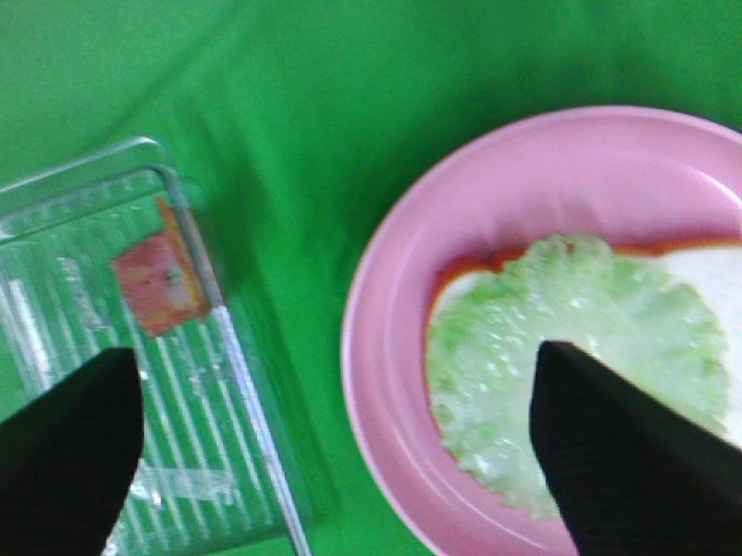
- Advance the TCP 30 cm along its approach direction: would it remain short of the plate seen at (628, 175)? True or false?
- false
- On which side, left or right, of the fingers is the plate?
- right
